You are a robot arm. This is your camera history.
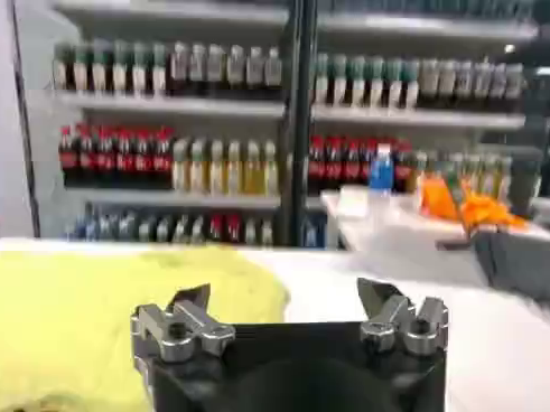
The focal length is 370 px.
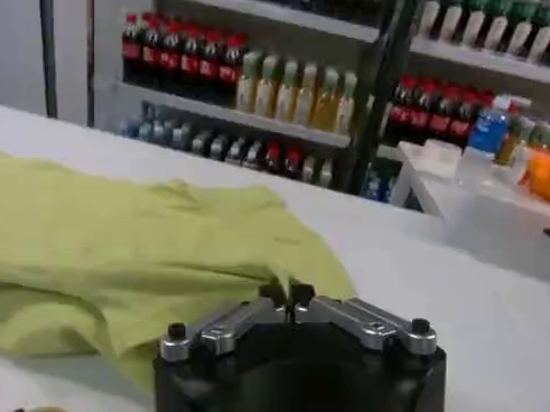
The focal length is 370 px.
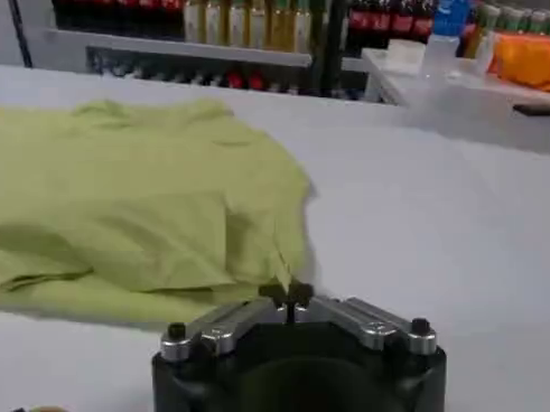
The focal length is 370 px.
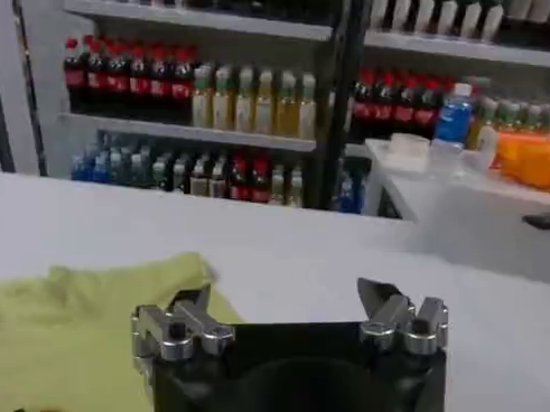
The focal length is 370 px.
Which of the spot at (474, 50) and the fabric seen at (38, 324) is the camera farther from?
the spot at (474, 50)
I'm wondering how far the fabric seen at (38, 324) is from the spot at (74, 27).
1.44 m
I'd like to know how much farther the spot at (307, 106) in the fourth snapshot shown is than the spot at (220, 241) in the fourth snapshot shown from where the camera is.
0.78 m
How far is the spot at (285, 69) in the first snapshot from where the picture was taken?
1.42 m
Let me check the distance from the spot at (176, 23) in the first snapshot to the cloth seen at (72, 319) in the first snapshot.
1.38 m
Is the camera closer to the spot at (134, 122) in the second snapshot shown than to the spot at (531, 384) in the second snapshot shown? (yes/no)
no
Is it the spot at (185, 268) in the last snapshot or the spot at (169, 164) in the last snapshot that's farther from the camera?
the spot at (169, 164) in the last snapshot
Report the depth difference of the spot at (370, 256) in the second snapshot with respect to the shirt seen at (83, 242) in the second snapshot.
0.11 m
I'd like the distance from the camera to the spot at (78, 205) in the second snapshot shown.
0.42 m
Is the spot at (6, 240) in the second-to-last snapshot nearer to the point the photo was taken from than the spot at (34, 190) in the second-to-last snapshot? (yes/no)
yes
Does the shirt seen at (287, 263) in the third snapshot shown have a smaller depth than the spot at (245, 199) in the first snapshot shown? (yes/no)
yes
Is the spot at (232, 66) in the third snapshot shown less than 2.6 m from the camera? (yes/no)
yes
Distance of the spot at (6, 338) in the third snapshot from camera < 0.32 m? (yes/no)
yes
